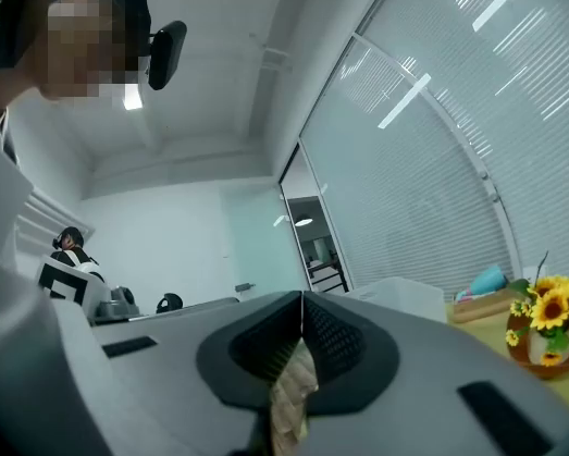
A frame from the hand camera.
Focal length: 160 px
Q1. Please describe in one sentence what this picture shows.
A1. The picture shows a wide-angle view from a gripper camera in a white-walled room, with dark gripper jaws holding a pale object in the foreground, yellow flowers to the right, and people at the left side.

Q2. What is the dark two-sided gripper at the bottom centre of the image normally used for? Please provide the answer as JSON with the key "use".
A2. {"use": "grasping and holding objects"}

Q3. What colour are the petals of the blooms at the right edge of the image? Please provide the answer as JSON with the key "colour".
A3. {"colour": "yellow"}

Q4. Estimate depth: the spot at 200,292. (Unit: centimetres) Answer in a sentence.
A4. I'd say 168 centimeters.

